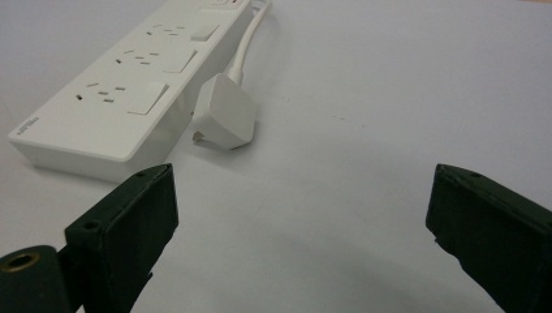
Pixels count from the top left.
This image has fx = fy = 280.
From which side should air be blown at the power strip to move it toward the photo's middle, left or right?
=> left
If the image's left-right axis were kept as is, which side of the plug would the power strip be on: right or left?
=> left
